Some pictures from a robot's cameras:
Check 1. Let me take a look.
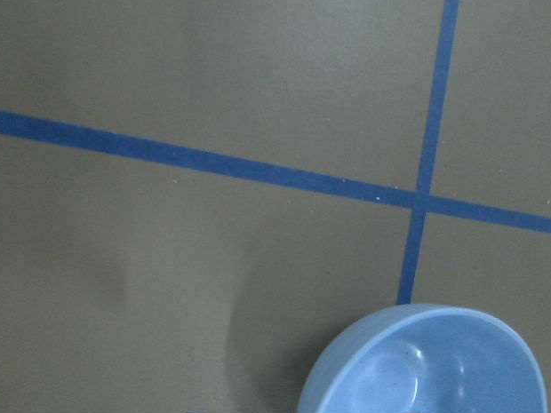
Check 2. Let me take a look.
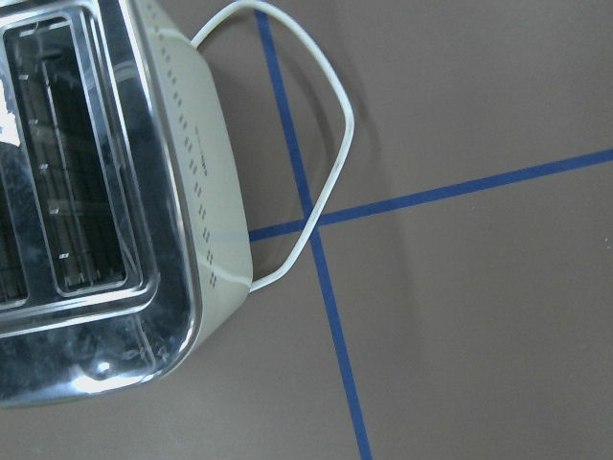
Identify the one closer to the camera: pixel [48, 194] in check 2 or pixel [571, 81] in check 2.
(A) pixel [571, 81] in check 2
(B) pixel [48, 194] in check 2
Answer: (B)
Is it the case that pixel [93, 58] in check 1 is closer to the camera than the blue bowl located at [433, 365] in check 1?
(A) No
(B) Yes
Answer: (B)
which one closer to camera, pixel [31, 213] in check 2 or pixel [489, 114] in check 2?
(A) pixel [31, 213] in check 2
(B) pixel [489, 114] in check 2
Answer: (A)
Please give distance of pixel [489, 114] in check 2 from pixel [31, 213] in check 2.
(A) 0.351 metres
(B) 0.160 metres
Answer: (A)
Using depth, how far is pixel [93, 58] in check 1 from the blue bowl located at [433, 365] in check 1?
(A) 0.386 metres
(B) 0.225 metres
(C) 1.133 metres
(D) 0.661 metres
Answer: (B)
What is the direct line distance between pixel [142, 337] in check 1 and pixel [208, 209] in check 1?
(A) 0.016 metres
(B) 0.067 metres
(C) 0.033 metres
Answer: (B)
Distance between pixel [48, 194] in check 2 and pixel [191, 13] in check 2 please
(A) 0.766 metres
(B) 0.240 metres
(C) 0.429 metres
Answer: (B)
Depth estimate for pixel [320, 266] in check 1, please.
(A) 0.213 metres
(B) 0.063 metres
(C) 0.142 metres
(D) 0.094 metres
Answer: (A)
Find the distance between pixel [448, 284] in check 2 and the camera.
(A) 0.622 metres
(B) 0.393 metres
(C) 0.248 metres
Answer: (B)
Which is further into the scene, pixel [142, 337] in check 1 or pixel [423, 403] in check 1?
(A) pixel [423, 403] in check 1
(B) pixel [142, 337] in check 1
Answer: (A)
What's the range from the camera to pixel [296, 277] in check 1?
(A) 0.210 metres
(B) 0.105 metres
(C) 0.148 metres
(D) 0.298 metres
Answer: (A)
